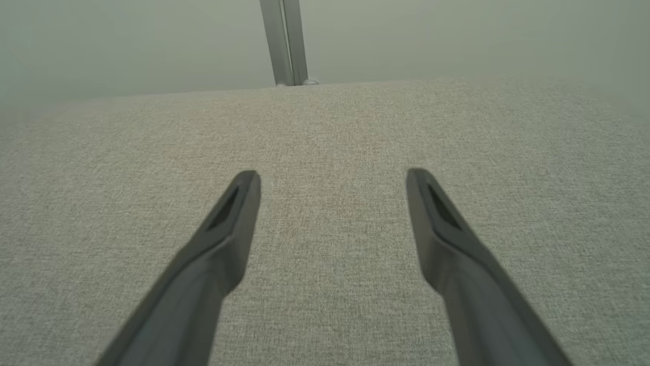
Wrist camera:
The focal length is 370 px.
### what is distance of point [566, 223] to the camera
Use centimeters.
About 24.9cm.

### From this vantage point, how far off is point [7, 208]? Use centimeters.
About 29.0cm.

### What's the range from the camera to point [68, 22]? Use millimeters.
About 661mm.

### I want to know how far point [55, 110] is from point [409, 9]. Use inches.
About 21.4in.

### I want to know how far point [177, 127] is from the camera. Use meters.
About 0.368m.

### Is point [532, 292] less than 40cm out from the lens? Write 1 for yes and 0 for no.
1

